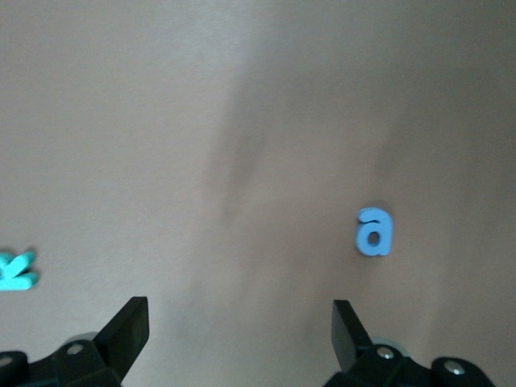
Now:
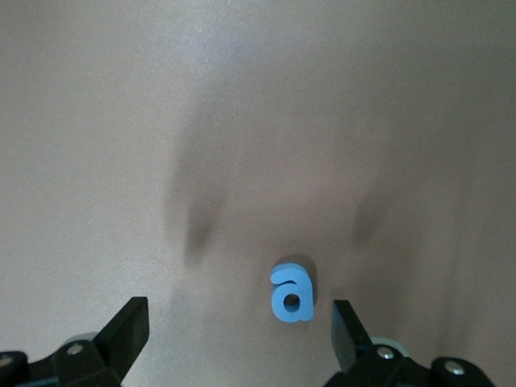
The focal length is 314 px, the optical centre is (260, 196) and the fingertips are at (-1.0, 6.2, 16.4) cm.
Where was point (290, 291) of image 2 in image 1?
[374, 229]
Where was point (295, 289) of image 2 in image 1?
[378, 228]
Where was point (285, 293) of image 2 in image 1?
[370, 230]
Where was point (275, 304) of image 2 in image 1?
[361, 238]
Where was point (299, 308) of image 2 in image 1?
[380, 243]
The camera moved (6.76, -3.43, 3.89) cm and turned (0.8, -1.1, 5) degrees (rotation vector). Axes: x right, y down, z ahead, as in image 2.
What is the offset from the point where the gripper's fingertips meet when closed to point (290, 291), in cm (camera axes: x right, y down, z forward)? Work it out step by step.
Same point in image 1: (374, 229)
Lens distortion: small
Without the rotation = (374, 229) rotated by (-0.8, 1.1, -5) degrees = (384, 223)
Shift in x = 384 - 290 = 94 px
Pixels from centre = 384 - 260 = 124 px
Depth = (focal length * move right - pixels from centre * move ahead) / shift = (314 * 6.76 - 124 * 3.89) / 94 = (2122.64 - 482.36) / 94 = 1640.28 / 94 = 17.4 cm
Right of the camera = (x - centre x) * depth / focal length = (290 - 260) * 17.4 / 314 = 1.7 cm
Down from the camera = (y - centre y) * depth / focal length = (291 - 196) * 17.4 / 314 = 5.3 cm
From the fingertips = (right, down, depth) - fingertips = (1.7, 5.3, 17.4) - (-1.0, 6.2, 16.4) = (2.7, -0.9, 1.0) cm
Would closing now pinch that exact spot? maybe
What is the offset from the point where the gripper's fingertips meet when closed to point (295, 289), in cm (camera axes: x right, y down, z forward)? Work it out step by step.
Same point in image 1: (378, 228)
Lens distortion: small
Without the rotation = (378, 228) rotated by (-0.8, 1.1, -5) degrees = (388, 222)
Shift in x = 388 - 295 = 93 px
Pixels from centre = 388 - 260 = 128 px
Depth = (focal length * move right - pixels from centre * move ahead) / shift = (314 * 6.76 - 128 * 3.89) / 93 = (2122.64 - 497.92) / 93 = 1624.72 / 93 = 17.5 cm
Right of the camera = (x - centre x) * depth / focal length = (295 - 260) * 17.5 / 314 = 2.0 cm
Down from the camera = (y - centre y) * depth / focal length = (289 - 196) * 17.5 / 314 = 5.2 cm
From the fingertips = (right, down, depth) - fingertips = (2.0, 5.2, 17.5) - (-1.0, 6.2, 16.4) = (3.0, -1.0, 1.1) cm
Would closing now pinch that exact spot? maybe
